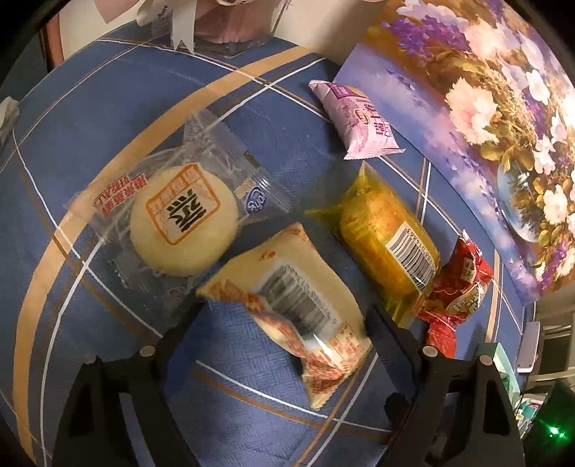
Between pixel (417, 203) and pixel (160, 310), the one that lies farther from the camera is pixel (417, 203).
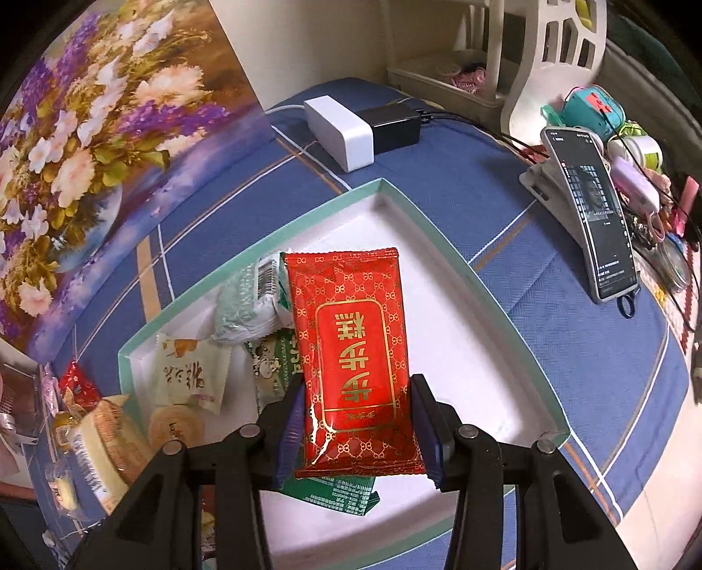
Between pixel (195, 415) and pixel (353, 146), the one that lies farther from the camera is pixel (353, 146).
